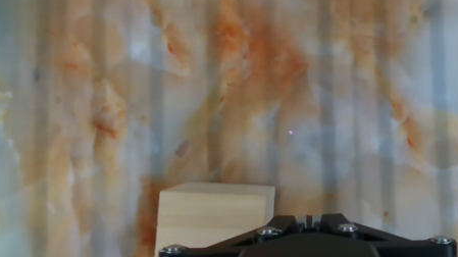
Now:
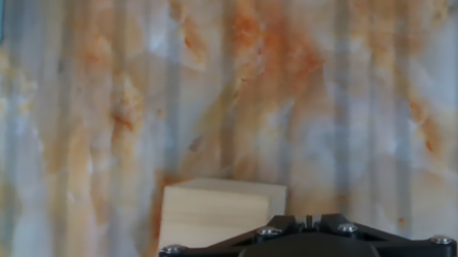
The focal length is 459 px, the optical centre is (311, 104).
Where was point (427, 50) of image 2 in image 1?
[405, 52]
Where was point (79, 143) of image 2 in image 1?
[58, 153]
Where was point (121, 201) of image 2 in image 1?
[106, 210]
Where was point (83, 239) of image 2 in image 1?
[66, 251]
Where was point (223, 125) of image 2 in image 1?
[210, 130]
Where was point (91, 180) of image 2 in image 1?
[73, 190]
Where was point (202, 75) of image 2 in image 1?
[187, 81]
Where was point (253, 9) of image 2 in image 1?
[236, 15]
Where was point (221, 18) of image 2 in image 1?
[205, 24]
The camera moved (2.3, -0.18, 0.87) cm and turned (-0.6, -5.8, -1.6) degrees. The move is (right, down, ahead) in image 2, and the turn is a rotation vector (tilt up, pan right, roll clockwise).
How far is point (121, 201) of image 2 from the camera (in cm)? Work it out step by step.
In image 1: (106, 210)
Lens distortion: small
Corrected for the turn = (106, 210) rotated by (0.6, 5.8, 1.6) degrees = (157, 196)
Disparity in x = 157 - 121 = 36 px
Pixels from centre = 157 - 311 = -154 px
Depth = (focal length * move right - pixels from centre * move ahead) / disparity = (459 * 2.3 - (-154) * 0.87) / 36 = (1055.7 - (-133.98)) / 36 = 1189.68 / 36 = 33.0 cm
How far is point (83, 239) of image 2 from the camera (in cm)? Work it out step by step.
In image 1: (66, 251)
Lens distortion: small
Corrected for the turn = (66, 251) rotated by (0.6, 5.8, 1.6) degrees = (120, 233)
Disparity in x = 120 - 83 = 37 px
Pixels from centre = 120 - 311 = -191 px
Depth = (focal length * move right - pixels from centre * move ahead) / disparity = (459 * 2.3 - (-191) * 0.87) / 37 = (1055.7 - (-166.17)) / 37 = 1221.87 / 37 = 33.0 cm
